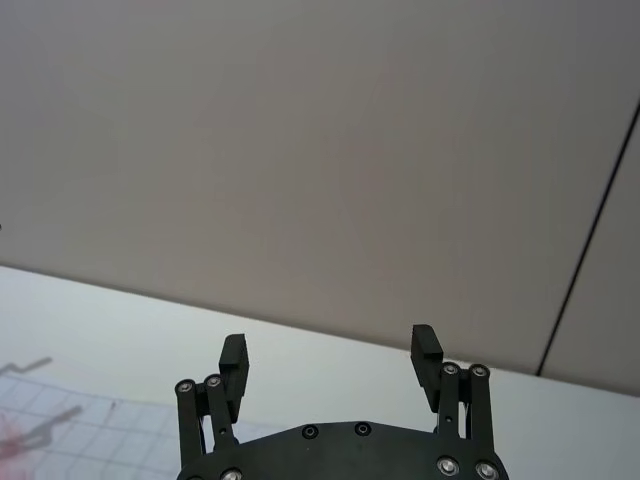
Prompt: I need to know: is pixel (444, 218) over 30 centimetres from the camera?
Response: Yes.

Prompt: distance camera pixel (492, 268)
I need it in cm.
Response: 42.3 centimetres.

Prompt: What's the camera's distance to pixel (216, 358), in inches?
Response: 15.9 inches.

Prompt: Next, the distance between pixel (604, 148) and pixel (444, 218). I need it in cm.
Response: 15.2 centimetres.

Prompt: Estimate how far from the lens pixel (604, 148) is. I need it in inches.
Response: 13.6 inches.

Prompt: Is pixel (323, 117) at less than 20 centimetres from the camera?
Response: No.

